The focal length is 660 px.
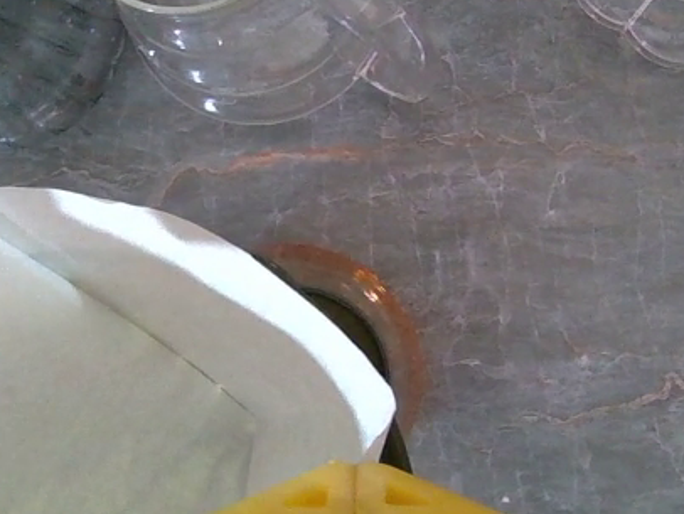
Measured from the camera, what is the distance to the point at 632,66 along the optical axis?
25.5 centimetres

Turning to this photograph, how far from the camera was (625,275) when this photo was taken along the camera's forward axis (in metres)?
0.26

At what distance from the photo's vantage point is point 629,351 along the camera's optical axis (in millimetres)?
256

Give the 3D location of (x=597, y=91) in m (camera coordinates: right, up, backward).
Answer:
(0.101, 0.065, -0.257)

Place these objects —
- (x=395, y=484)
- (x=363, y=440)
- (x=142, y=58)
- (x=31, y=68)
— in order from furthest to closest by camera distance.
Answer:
(x=142, y=58)
(x=31, y=68)
(x=363, y=440)
(x=395, y=484)

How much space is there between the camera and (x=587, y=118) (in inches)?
10.14

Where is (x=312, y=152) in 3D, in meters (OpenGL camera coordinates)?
(-0.012, 0.043, -0.273)

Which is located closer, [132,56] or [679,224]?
[679,224]

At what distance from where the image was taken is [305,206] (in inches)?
10.78

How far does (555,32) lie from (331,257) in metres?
0.13

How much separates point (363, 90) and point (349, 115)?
1.2 centimetres

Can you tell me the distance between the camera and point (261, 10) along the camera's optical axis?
0.627 ft

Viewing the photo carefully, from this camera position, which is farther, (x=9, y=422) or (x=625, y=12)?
(x=625, y=12)

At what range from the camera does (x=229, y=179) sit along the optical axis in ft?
0.91

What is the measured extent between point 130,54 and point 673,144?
8.95 inches

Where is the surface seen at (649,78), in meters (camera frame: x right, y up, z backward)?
(0.121, 0.070, -0.254)

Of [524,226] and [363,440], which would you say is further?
[524,226]

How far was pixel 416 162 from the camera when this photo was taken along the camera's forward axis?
26.7 cm

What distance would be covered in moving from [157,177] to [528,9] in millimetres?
168

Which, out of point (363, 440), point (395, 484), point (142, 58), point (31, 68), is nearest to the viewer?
point (395, 484)

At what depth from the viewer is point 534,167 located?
0.26m

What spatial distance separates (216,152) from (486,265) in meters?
0.12
